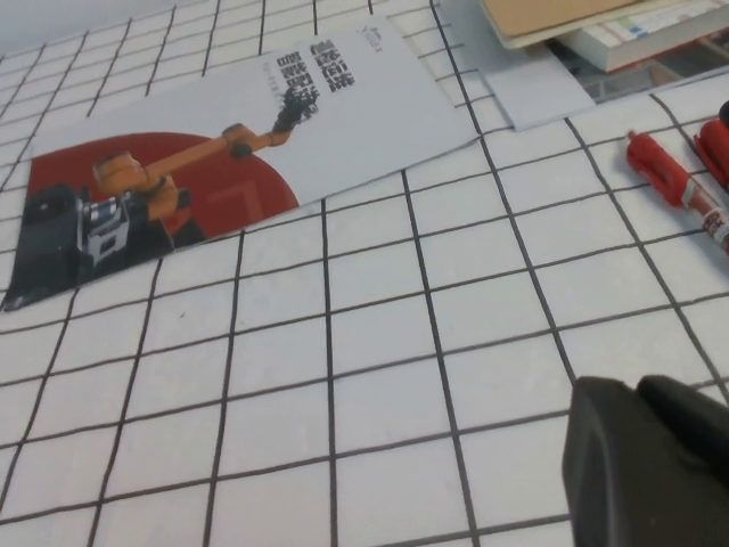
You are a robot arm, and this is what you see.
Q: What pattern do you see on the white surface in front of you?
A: It has a grid of dark lines forming squares.
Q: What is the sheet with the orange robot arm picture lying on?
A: The white tiled surface
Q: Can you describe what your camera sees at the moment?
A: I see a white surface with a dark grid of lines, and a printed sheet showing an orange robot arm lies at the upper left. Books or papers sit at the top right, with red markers at the right edge. A dark, blurry object, probably part of a gripper, reaches in at the lower right.
Q: Please tell me the depth of the red pen near (671, 181) as seen from the camera. [millimeters] Number only.
A: 324
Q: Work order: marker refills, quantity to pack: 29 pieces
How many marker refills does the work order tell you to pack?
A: 29 pieces
